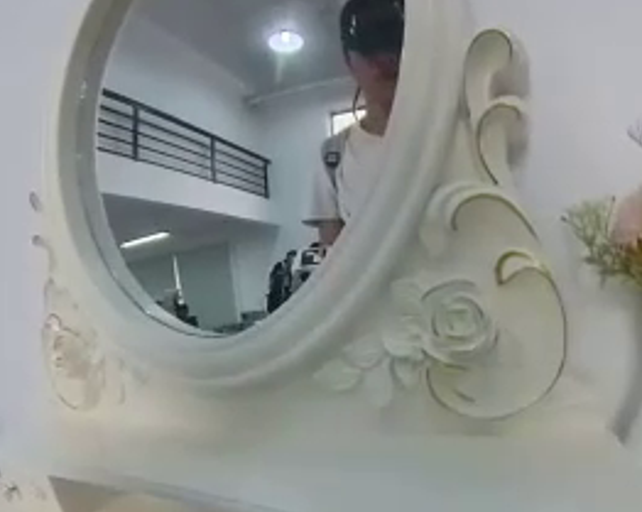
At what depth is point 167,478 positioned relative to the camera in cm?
29.3

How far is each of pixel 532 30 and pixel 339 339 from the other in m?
0.328

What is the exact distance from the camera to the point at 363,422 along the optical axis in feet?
1.036

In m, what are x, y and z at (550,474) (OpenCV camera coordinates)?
(0.156, 0.148, 0.192)

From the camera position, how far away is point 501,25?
0.894 feet

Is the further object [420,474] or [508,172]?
[508,172]

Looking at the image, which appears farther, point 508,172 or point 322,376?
point 322,376

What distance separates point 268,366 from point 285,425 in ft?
0.206

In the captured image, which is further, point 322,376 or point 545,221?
point 322,376

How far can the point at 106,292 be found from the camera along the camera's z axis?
45.9 cm

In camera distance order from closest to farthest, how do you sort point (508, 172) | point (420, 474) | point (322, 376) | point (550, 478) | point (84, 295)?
point (550, 478)
point (420, 474)
point (508, 172)
point (322, 376)
point (84, 295)

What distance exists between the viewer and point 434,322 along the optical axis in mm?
286

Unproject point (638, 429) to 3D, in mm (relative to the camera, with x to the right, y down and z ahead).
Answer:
(250, 129, 201)

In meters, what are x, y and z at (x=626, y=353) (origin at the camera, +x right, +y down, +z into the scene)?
(0.251, 0.071, 0.232)

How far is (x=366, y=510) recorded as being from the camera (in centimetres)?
20.1

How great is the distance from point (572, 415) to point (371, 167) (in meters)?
0.271

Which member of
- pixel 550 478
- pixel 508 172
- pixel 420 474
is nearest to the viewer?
pixel 550 478

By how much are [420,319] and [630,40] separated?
0.327 meters

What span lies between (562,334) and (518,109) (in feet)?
0.605

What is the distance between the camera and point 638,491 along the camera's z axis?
0.471ft

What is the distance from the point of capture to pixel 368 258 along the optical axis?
312 millimetres

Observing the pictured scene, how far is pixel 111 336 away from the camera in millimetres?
450

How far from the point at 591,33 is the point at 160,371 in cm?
55.7
